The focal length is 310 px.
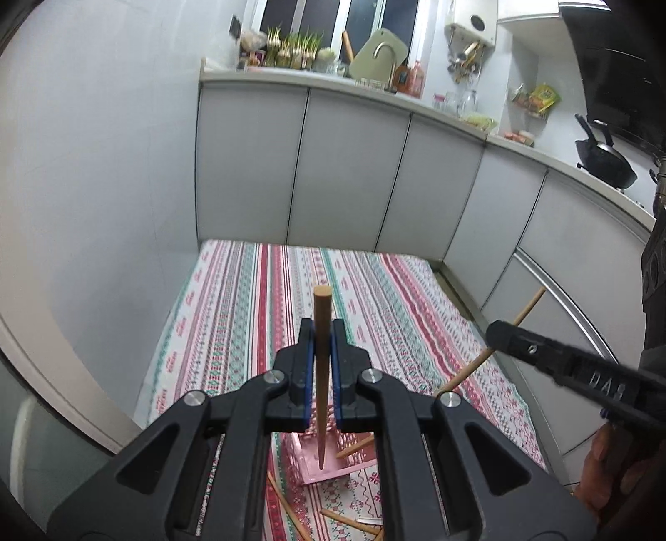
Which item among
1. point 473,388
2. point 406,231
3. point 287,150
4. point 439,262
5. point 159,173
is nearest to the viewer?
point 473,388

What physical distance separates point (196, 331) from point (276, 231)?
686mm

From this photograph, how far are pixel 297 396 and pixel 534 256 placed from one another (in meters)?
1.021

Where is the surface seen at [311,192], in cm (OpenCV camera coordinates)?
(-4.1, -27.7, 95.7)

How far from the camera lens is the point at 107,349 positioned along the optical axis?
381 mm

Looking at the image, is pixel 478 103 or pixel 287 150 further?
pixel 478 103

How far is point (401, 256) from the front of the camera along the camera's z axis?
0.709 metres

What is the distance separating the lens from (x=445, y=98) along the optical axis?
1252 millimetres

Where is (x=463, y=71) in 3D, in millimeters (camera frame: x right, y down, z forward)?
(906, -1256, 1164)

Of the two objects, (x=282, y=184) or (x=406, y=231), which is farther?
(x=406, y=231)

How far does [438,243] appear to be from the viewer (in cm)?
122.3

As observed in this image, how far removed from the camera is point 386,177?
0.979m

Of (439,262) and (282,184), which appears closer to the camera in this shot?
(282,184)

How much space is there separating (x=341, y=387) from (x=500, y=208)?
1.145 metres

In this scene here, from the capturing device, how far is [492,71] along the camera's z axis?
1064 millimetres

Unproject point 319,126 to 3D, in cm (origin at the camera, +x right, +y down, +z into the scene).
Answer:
(-1.1, -48.3, 82.3)

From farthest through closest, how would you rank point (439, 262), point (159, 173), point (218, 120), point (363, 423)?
1. point (439, 262)
2. point (218, 120)
3. point (159, 173)
4. point (363, 423)

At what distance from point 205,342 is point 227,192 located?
66.8 centimetres

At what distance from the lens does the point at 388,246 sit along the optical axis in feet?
3.844

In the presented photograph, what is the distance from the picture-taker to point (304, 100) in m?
0.759

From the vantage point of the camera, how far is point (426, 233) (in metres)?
1.173

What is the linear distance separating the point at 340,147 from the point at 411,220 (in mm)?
460

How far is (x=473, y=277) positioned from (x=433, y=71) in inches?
50.15
